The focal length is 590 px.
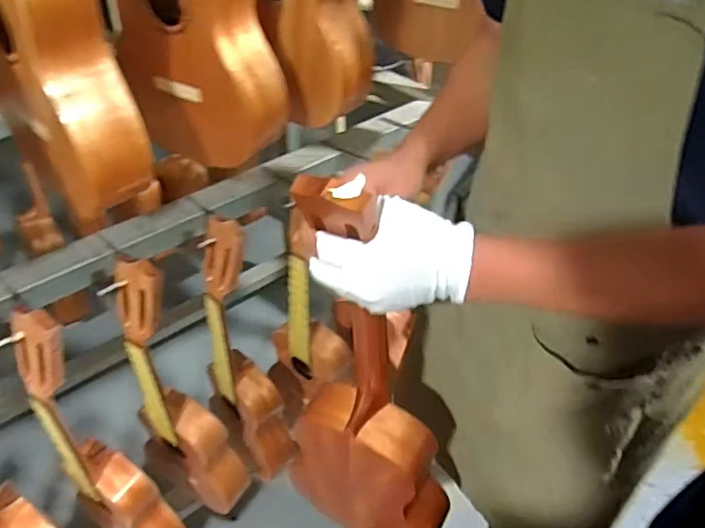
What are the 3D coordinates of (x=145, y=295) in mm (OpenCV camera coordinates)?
(-263, 40, 733)

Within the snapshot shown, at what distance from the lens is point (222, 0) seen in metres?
0.574

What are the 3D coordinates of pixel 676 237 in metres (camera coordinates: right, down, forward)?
(0.252, -0.020, 0.473)

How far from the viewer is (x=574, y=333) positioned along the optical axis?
647mm

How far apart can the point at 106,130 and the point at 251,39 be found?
0.617 ft

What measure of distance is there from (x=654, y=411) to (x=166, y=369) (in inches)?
51.31

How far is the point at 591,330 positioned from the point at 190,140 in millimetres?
499

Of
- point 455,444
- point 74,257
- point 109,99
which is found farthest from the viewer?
point 455,444

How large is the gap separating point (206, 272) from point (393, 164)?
359mm

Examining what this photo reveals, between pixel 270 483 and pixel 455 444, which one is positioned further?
pixel 270 483

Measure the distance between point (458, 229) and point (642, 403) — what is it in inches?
13.17

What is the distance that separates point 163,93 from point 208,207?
0.253 meters

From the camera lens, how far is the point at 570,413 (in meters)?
0.646

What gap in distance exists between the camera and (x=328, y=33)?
2.204 ft

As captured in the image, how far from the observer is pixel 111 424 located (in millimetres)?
1521

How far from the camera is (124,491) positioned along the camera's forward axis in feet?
2.803

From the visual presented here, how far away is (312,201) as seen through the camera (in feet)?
1.541

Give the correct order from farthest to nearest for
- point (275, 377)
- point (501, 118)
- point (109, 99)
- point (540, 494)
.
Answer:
1. point (275, 377)
2. point (540, 494)
3. point (501, 118)
4. point (109, 99)

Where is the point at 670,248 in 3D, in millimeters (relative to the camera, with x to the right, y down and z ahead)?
(249, -11, 474)

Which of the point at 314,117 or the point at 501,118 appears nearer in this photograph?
the point at 501,118

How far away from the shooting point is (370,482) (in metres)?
0.724

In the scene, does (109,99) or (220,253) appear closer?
(109,99)

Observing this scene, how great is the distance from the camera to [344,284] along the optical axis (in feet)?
1.599
